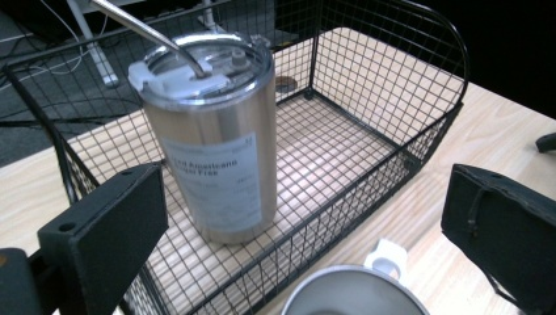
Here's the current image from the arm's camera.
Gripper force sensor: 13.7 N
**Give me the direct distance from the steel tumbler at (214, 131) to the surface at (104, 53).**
202.0 centimetres.

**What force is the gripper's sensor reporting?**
The gripper force sensor reads 13.7 N.

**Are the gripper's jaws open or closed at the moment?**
They are open.

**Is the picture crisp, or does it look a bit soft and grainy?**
A bit soft and grainy.

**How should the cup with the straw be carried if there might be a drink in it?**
Keep it upright and steady.

